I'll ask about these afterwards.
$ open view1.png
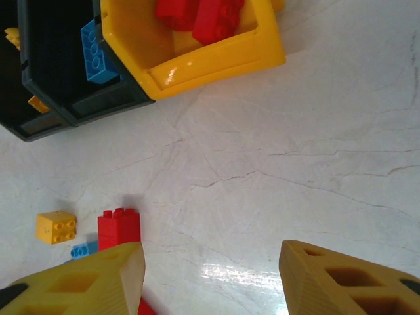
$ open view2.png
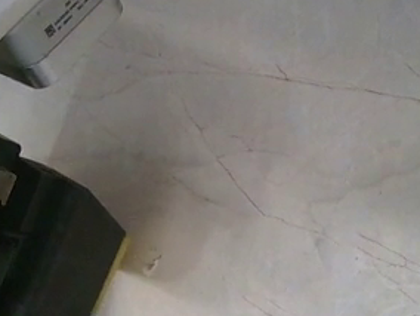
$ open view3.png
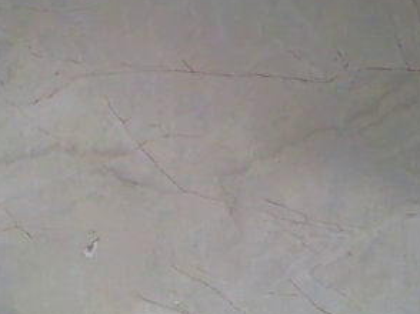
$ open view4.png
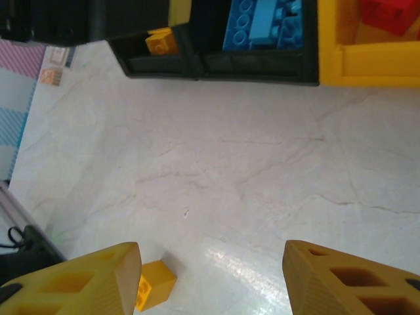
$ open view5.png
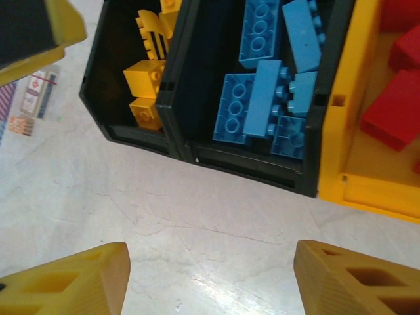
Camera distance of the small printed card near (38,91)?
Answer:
43.9 centimetres
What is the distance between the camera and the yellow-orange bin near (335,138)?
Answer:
13.8 centimetres
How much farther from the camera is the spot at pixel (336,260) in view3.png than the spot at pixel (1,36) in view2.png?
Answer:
4.5 centimetres
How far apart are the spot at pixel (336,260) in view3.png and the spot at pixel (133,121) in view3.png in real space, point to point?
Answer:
10.6 centimetres
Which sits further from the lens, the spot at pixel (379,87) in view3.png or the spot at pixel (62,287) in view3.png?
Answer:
The spot at pixel (62,287) in view3.png
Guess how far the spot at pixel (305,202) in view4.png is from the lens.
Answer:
21.5 centimetres
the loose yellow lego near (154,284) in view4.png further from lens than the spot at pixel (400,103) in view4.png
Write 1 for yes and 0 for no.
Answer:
1
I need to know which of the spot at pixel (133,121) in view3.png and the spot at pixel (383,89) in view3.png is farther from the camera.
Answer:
The spot at pixel (133,121) in view3.png
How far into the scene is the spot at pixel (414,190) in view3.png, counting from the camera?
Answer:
19.5 centimetres
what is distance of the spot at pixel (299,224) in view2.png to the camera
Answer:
20.9 centimetres
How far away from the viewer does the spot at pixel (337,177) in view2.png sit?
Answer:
20.5 centimetres
